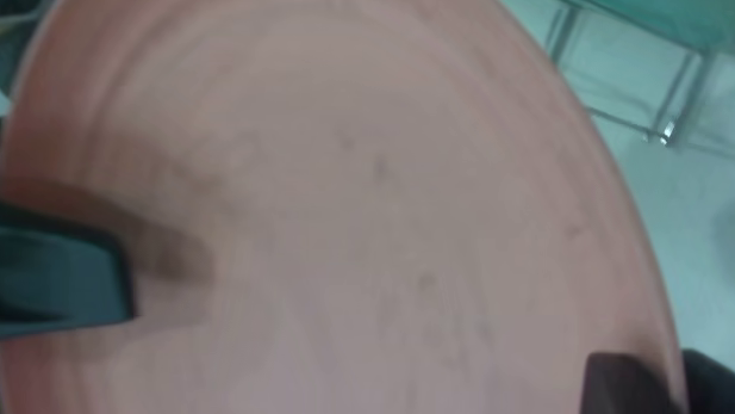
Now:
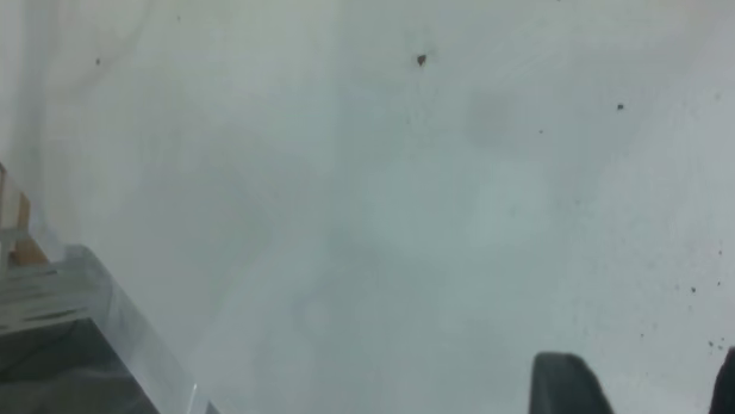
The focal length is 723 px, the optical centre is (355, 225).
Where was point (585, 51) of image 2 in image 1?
out of view
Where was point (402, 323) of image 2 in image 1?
out of view
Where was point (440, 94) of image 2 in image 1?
out of view
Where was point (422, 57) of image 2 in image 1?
out of view
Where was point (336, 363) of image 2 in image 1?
out of view
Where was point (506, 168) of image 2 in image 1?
out of view
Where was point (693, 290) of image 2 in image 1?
out of view
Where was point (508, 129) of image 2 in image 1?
out of view
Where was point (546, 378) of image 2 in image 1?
on the gripper
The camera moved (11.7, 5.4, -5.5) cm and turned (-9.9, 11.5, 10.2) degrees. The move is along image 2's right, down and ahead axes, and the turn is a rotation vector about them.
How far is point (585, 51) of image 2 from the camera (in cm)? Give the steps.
Same point in image 1: out of view, so can't triangulate
Estimated depth ≈ 22.9 cm
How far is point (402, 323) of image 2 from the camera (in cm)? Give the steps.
Same point in image 1: out of view, so can't triangulate
Estimated depth ≈ 30.1 cm
